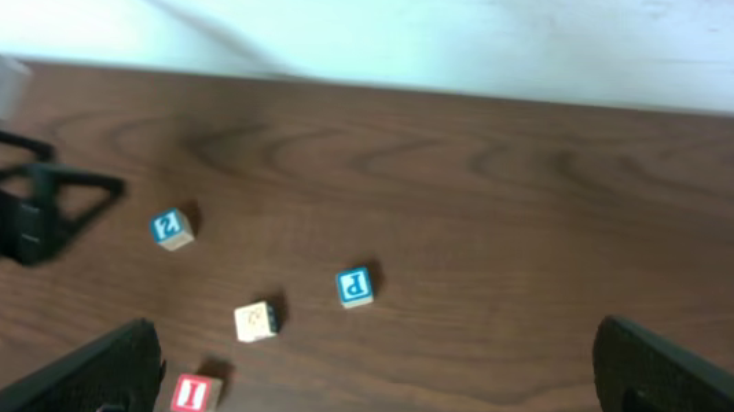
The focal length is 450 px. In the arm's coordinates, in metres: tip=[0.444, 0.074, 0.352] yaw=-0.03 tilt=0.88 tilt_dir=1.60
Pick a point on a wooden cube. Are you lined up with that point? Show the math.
Wooden cube: at (256, 316)
Where the gripper would land if it went straight down: (396, 391)
Offset right in the image ≈ -0.131 m
Offset up in the image ≈ 0.063 m
Image right, in the arm's axes = (cos(yaw), sin(yaw)) = (cos(-0.03), sin(-0.03)) = (1.000, -0.030)
Image up, in the arm's axes = (-sin(yaw), cos(yaw)) = (0.030, 1.000)
Move = offset right × image right + offset up × image up = -0.131 × (1.000, -0.030) + 0.063 × (0.030, 1.000) = (-0.129, 0.067) m
Goal = tip + move = (0.444, 0.074) + (-0.129, 0.067) = (0.315, 0.141) m
Length of the move = √((-0.129)² + 0.067²) = 0.145 m
Lined up (within 0.02 m)? 0.145 ≥ 0.02, so no
